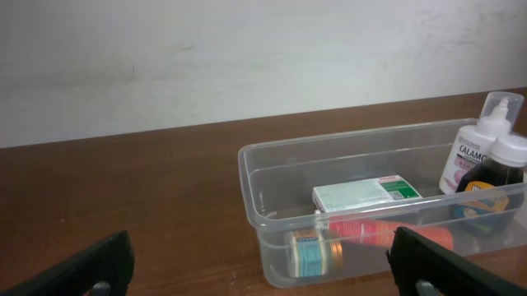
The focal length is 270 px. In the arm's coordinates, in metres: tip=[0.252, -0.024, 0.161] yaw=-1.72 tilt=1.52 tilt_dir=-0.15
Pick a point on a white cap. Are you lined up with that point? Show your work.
White cap: at (509, 147)
Spot straight below the gripper: below the picture
Offset right in the picture ≈ 0.235 m
Offset up in the picture ≈ 0.155 m
Picture right, in the arm's axes = (cos(yaw), sin(yaw)) = (cos(-1.72), sin(-1.72)) = (-0.149, -0.989)
Picture up, in the arm's axes = (-sin(yaw), cos(yaw)) = (0.989, -0.149)
Move = offset right × picture right + offset up × picture up = 0.235 × (-0.149, -0.989) + 0.155 × (0.989, -0.149) = (0.118, -0.256) m
Target = tip + move = (0.252, -0.024) + (0.118, -0.256) = (0.370, -0.280) m
Length of the move = √(0.118² + (-0.256)²) = 0.282 m
Lined up (within 0.02 m)? 0.282 ≥ 0.02, so no
